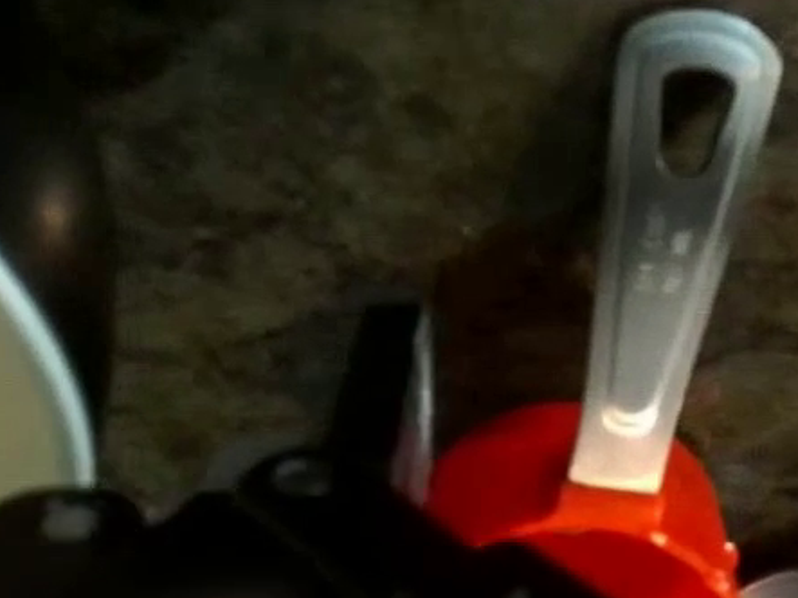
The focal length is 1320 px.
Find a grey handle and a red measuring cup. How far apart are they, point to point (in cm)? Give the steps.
Grey handle: at (665, 238), depth ≈ 16.8 cm
Red measuring cup: at (577, 481), depth ≈ 18.3 cm
Offset across the image ≈ 3.5 cm
Depth offset = 18.3 − 16.8 = 1.5 cm
Distance = √(offset across the image² + depth offset²) = √(3.5² + 1.5²) = 3.8 cm
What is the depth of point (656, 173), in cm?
16.7
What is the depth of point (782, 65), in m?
0.17
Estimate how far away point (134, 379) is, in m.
0.21
